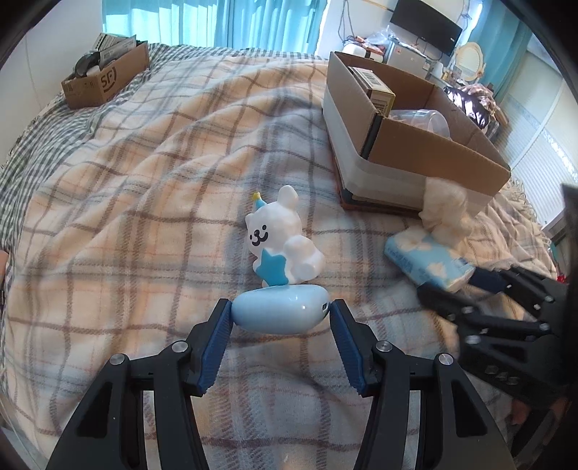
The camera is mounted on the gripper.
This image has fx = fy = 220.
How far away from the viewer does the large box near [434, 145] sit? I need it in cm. 13.1 cm
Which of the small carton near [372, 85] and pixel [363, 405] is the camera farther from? The small carton near [372, 85]
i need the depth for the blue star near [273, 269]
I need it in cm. 14.1 cm
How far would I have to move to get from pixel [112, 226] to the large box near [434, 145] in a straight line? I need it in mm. 261 mm
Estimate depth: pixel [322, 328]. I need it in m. 0.152 m
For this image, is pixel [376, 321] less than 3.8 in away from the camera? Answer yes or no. No
